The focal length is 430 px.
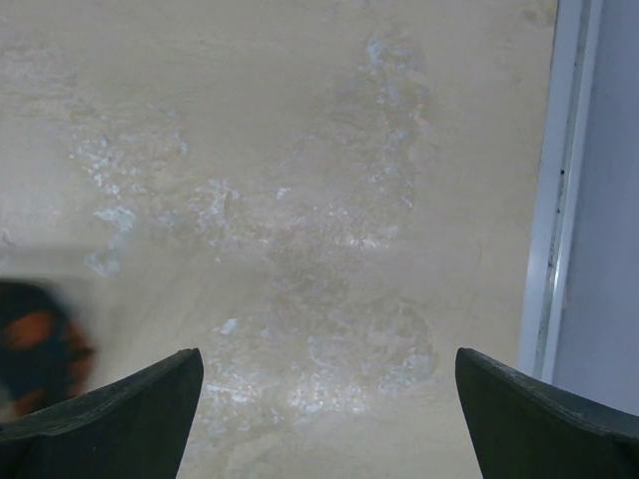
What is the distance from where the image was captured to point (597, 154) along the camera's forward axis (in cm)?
37.7

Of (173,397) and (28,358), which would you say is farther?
(28,358)

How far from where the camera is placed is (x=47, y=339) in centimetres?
35.5

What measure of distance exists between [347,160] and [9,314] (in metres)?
0.302

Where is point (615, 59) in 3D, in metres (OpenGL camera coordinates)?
(0.261, 0.159, -0.371)

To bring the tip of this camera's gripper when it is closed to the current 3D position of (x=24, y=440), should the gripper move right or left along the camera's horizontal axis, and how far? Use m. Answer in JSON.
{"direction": "left", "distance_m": 0.044}

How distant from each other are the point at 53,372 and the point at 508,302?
0.383 m

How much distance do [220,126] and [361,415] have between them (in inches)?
10.58

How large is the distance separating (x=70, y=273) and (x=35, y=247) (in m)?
0.035

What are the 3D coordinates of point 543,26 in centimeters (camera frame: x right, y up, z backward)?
(19.4, 18.4, -36.8)

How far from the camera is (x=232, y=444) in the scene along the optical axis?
1.181 ft

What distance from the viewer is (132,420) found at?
9.3 cm

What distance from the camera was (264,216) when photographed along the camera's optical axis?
1.182 ft

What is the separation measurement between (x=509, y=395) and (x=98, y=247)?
343 millimetres

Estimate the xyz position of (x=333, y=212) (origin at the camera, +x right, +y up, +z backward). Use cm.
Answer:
(1.2, 2.3, -36.2)

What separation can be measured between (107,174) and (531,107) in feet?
1.182

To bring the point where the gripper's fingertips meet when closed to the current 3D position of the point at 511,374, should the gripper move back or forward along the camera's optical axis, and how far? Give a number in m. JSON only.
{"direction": "back", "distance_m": 0.036}

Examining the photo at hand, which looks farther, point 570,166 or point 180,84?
point 570,166

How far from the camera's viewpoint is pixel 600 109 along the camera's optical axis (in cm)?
37.8

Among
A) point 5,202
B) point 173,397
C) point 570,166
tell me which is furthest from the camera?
point 570,166

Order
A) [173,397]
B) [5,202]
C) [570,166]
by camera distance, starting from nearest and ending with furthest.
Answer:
[173,397] → [5,202] → [570,166]

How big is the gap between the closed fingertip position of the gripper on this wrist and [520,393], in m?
0.067

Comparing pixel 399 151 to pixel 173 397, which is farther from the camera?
pixel 399 151

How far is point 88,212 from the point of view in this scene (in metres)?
0.355

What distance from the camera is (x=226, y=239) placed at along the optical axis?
1.179 ft

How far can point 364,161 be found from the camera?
36.3cm

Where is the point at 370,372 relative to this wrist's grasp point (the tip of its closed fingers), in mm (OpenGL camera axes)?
(41, -75, -217)
